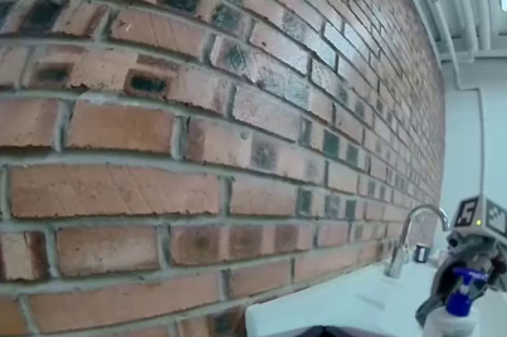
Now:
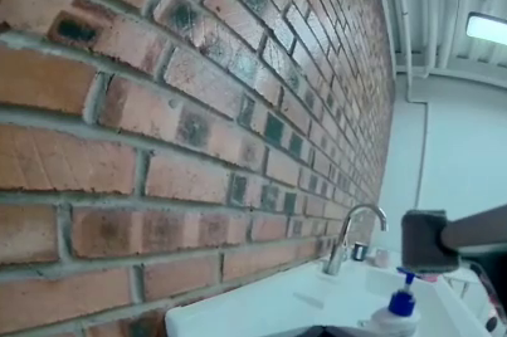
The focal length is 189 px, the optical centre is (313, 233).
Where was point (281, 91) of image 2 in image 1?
[333, 107]
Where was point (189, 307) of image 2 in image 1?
[264, 304]
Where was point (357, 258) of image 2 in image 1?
[420, 260]
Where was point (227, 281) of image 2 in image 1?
[297, 282]
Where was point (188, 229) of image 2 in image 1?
[265, 239]
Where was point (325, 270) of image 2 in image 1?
[386, 273]
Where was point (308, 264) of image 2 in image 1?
[370, 267]
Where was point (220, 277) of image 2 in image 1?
[292, 279]
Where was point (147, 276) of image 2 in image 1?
[232, 278]
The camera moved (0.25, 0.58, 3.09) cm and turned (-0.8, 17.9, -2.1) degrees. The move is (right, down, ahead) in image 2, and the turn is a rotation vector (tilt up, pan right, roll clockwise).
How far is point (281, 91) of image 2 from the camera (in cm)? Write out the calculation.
Match in image 1: (333, 107)
Lens distortion: too large to triangulate
Depth ≈ 29.5 cm
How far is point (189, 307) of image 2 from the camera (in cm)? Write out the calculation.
Match in image 1: (264, 304)
Lens distortion: too large to triangulate
Depth ≈ 22.5 cm
